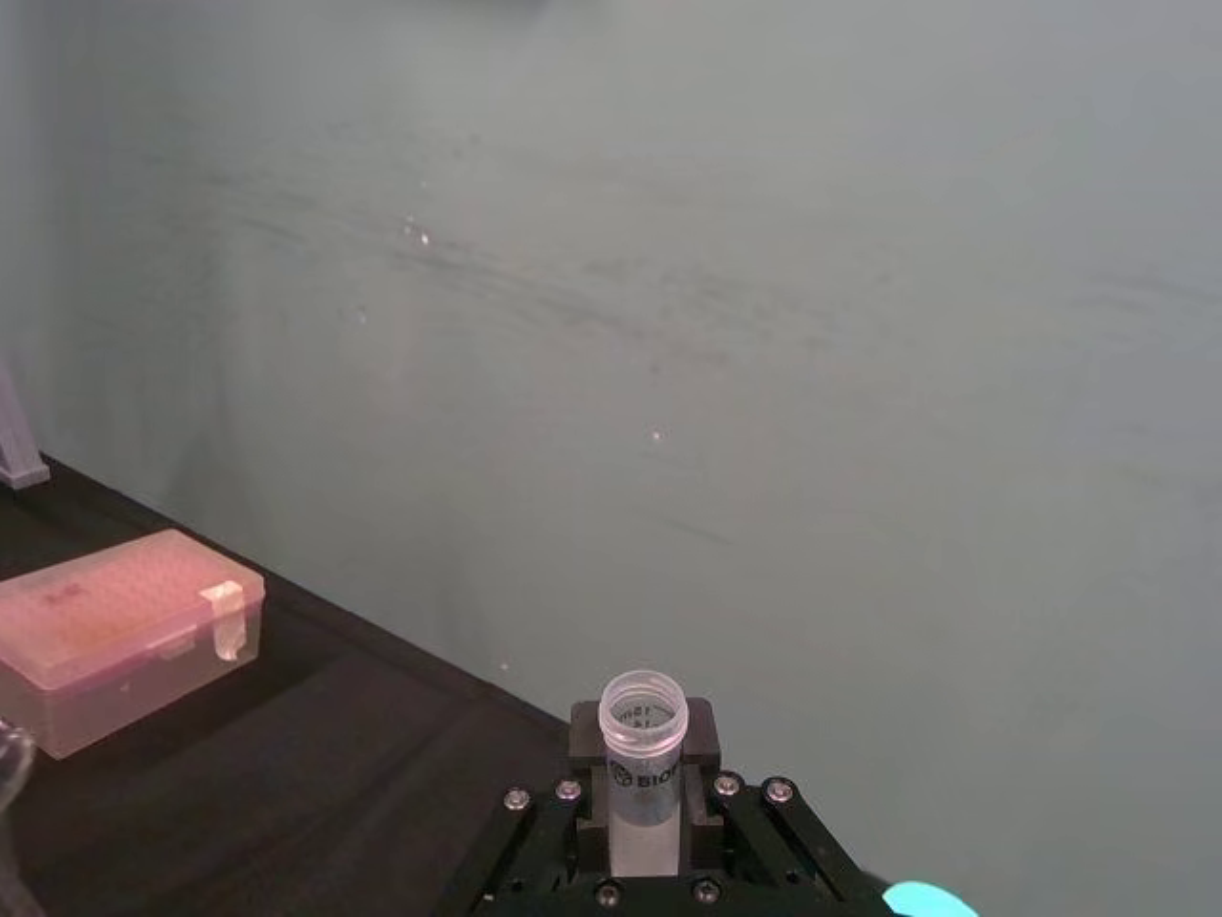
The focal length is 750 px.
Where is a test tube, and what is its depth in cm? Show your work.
Location: (642, 707)
Edges: (610, 773), (680, 773)
Size in the image = 680 - 610 = 70 px
True size ≈ 1.3 cm
Distance = focal length · true size / size in the image = 750 · 1.3 / 70 = 13.9 cm
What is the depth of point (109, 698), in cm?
35.9
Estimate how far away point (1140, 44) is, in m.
0.512
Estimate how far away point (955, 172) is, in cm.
57.9
